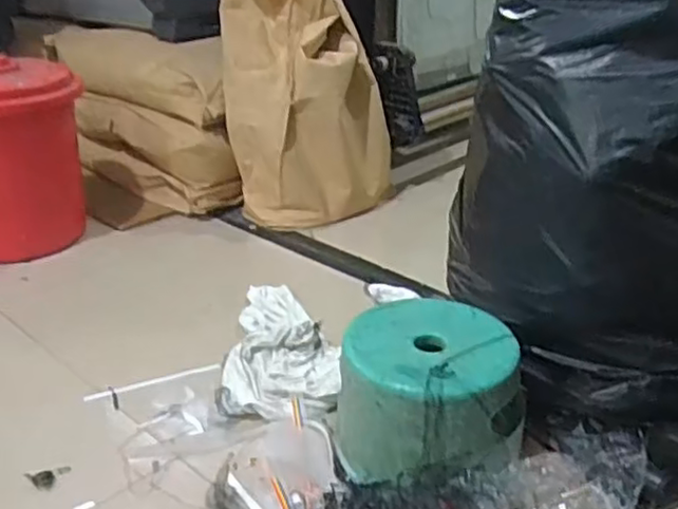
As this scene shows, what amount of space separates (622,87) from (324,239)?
2.974 feet

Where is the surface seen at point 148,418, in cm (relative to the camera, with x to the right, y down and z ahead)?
(-27.9, 24.0, 106.1)

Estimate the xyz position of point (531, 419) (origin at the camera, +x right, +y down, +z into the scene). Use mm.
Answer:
(273, 234, 1027)

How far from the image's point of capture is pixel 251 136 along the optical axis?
1.646 metres

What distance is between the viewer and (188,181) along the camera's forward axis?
1.736m

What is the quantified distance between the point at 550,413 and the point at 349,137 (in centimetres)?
86.8

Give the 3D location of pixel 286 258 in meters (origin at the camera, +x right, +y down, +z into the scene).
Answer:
(-0.105, 0.007, 1.456)

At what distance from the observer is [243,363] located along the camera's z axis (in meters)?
1.128

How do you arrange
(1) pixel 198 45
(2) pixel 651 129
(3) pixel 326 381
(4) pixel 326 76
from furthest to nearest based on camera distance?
(1) pixel 198 45 > (4) pixel 326 76 > (3) pixel 326 381 > (2) pixel 651 129

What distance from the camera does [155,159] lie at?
5.808 ft

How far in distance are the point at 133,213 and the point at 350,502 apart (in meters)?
1.077

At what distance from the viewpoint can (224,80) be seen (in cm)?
163.8

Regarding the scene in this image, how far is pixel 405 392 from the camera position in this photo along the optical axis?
2.818ft

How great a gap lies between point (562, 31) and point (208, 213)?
1.035 meters

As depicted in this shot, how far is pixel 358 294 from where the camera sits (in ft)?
4.545

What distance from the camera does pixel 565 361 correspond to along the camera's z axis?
1018mm

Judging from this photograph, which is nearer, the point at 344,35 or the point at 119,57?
the point at 344,35

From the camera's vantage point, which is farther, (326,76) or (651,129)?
(326,76)

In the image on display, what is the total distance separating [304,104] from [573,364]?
2.844ft

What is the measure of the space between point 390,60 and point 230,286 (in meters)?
0.664

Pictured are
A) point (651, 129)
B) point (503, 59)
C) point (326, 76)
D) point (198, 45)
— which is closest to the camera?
point (651, 129)

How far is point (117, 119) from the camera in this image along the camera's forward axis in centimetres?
180.6
